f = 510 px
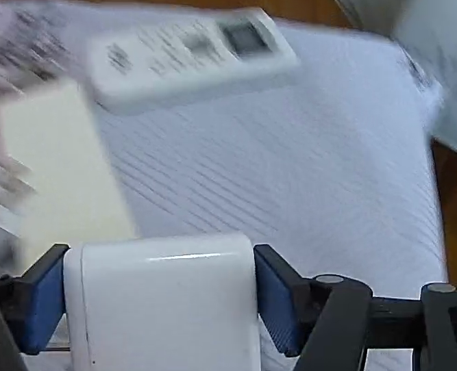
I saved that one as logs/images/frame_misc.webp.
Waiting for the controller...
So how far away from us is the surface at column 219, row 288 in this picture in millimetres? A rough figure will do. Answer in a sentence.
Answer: It's about 125 mm away.
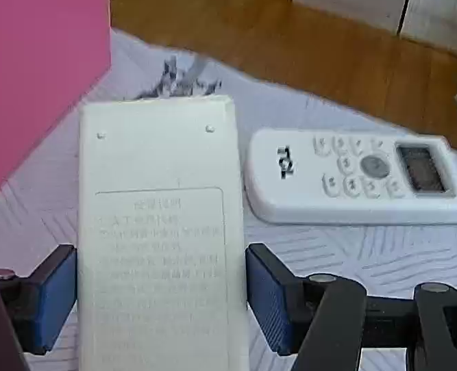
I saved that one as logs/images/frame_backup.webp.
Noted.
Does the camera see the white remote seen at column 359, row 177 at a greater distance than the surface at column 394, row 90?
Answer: no
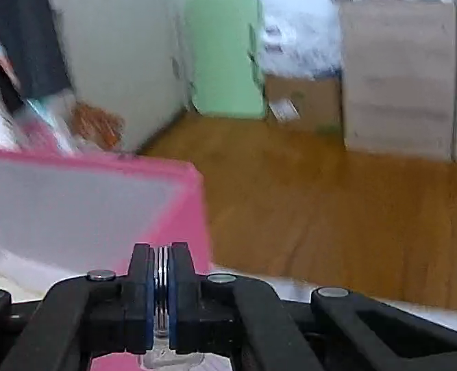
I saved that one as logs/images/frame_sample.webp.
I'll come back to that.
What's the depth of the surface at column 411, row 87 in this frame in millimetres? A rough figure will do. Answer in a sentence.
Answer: I'd estimate 1802 mm.
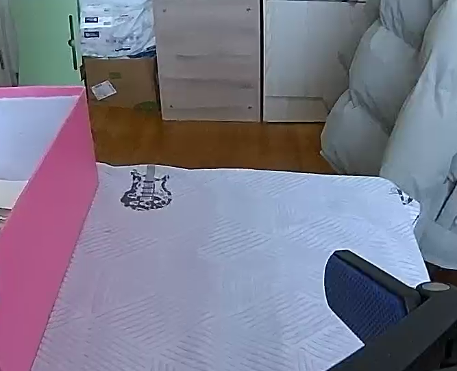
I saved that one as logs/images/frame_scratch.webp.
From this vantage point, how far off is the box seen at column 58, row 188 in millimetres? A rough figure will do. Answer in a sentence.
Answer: It's 386 mm away.
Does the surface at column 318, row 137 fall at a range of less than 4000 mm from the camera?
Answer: yes
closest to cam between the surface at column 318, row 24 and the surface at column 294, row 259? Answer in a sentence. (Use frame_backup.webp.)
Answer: The surface at column 294, row 259 is closest.
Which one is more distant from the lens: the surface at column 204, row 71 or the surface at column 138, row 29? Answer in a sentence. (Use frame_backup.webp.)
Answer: The surface at column 138, row 29 is farther.
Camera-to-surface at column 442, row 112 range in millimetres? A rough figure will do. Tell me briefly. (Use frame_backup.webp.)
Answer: 1556 mm, roughly.
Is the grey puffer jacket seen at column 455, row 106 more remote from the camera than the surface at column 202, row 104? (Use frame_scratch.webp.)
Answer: no
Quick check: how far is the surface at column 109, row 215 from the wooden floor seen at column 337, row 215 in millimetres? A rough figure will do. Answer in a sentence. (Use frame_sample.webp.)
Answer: My estimate is 1413 mm.
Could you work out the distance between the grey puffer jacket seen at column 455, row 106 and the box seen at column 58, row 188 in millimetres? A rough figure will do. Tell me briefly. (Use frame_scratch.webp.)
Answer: approx 653 mm
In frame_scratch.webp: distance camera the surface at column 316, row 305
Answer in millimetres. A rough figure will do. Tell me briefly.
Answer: Roughly 384 mm from the viewpoint.
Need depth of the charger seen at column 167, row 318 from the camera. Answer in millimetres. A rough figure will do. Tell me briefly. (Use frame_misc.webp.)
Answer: Roughly 123 mm from the viewpoint.
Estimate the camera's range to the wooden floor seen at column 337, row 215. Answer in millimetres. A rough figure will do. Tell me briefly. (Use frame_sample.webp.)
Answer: Roughly 1681 mm from the viewpoint.
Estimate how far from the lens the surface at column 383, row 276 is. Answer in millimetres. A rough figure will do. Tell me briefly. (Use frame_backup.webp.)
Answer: Roughly 232 mm from the viewpoint.
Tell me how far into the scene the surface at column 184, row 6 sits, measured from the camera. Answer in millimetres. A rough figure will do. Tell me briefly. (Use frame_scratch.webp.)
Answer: About 1991 mm.
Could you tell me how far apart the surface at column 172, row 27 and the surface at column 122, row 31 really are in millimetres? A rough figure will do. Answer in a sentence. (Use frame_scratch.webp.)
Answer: I'd say 294 mm.
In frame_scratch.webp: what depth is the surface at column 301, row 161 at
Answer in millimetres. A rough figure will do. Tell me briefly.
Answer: Maybe 1984 mm.
